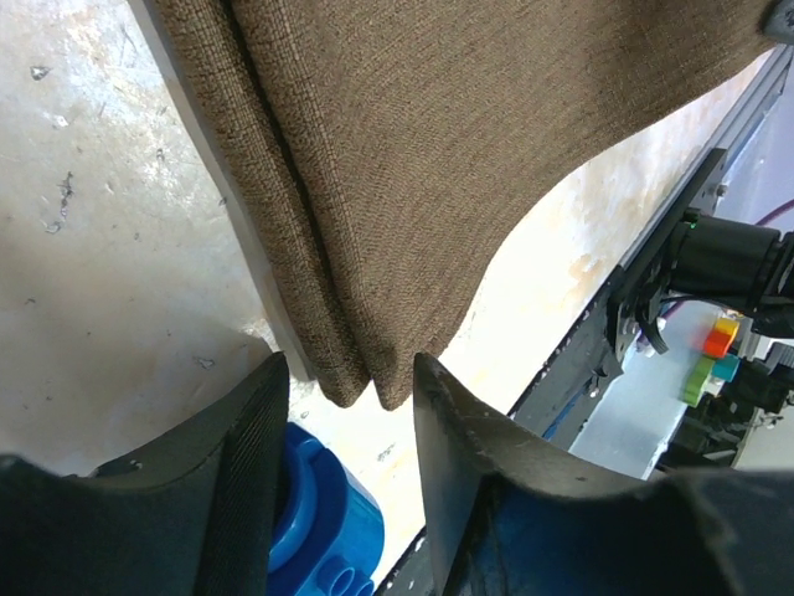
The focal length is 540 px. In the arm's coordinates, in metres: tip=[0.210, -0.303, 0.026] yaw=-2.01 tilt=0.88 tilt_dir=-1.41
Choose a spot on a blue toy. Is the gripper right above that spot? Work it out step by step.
Blue toy: pixel (326, 546)
Spot straight below the gripper: (338, 362)
Gap right in the picture ~ -0.022 m
Gap up in the picture ~ -0.039 m
Picture right, in the arm's axes = (cos(yaw), sin(yaw)) = (cos(-2.01), sin(-2.01)) = (-0.425, -0.905)
Picture up, in the arm's axes = (-sin(yaw), cos(yaw)) = (0.905, -0.425)
Move = gap right * picture right + gap up * picture up = -0.022 * (-0.425, -0.905) + (-0.039) * (0.905, -0.425) = (-0.026, 0.036) m
Goal = tip + move = (0.210, -0.303) + (-0.026, 0.036) = (0.184, -0.267) m
Distance to move = sqrt((-0.026)**2 + 0.036**2) = 0.044 m
Lined up (within 0.02 m)? 0.044 >= 0.02, so no
